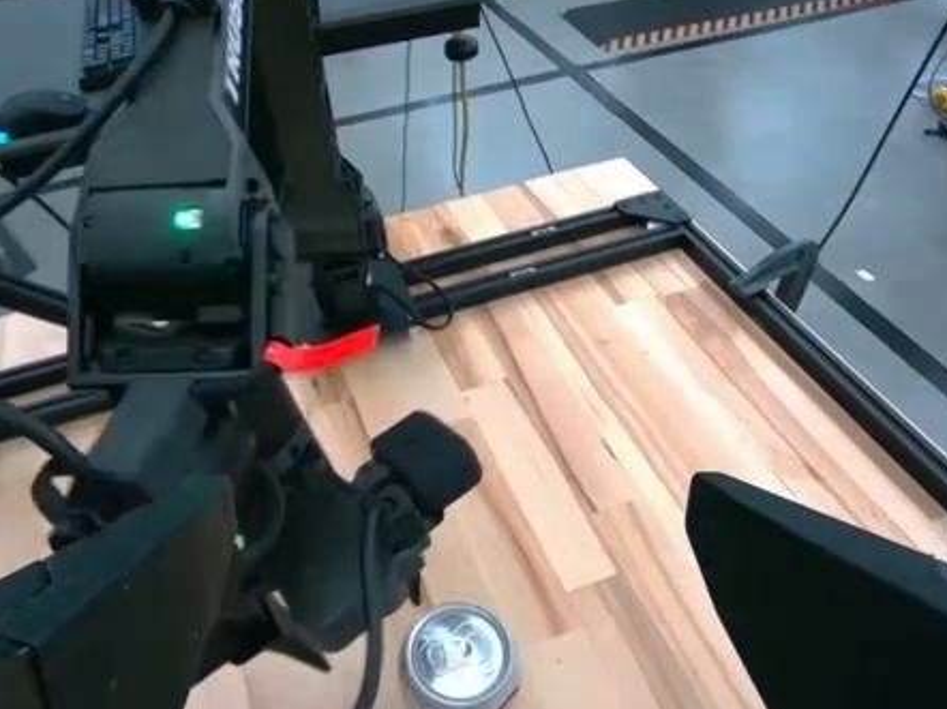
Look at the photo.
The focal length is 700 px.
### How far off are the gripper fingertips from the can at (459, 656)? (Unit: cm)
26.7 centimetres.

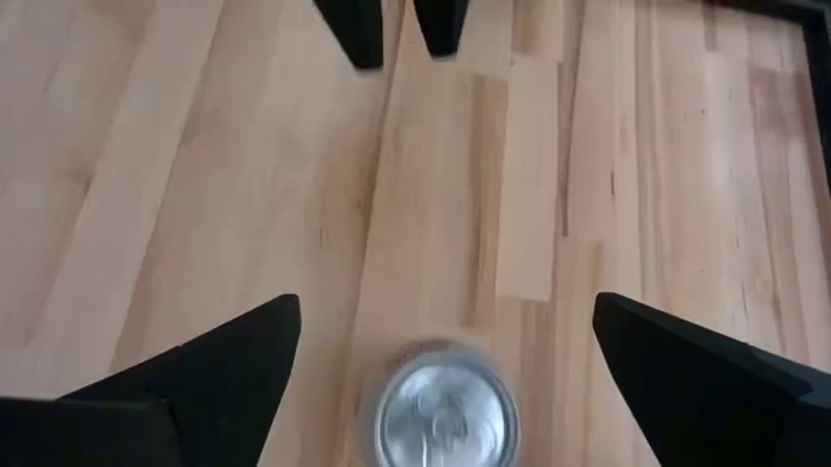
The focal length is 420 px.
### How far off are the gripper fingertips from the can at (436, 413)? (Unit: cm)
18.4 centimetres.

